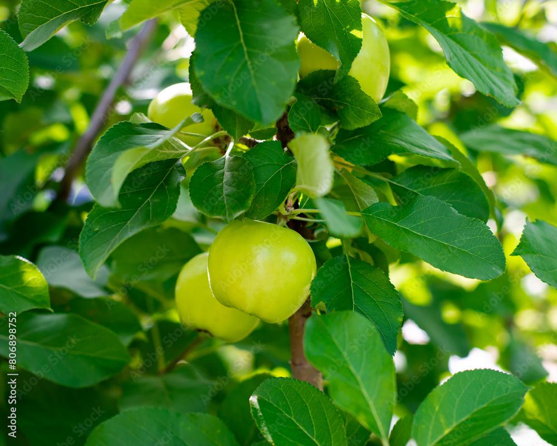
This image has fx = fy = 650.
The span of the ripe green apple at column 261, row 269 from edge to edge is 0.07m.
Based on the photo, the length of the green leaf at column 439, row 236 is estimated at 0.09m.
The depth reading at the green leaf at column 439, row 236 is 0.40m.
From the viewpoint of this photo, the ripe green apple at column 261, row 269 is 0.41m away.
